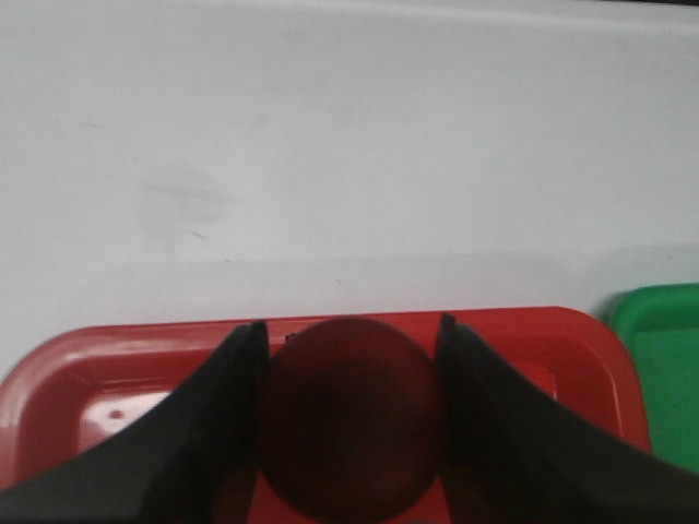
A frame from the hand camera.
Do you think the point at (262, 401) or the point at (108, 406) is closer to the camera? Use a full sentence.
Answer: In the comparison between the point at (262, 401) and the point at (108, 406), the closer to the camera is the point at (262, 401).
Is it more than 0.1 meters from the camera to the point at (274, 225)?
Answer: yep
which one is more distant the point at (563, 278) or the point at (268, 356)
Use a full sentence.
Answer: As for the point at (563, 278) and the point at (268, 356), the farther away is the point at (563, 278).
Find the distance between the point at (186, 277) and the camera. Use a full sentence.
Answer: Seen from the camera, the point at (186, 277) lies at a depth of 0.249 meters.
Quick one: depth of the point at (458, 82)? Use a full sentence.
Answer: From the look of it, the point at (458, 82) is 0.306 meters from the camera.
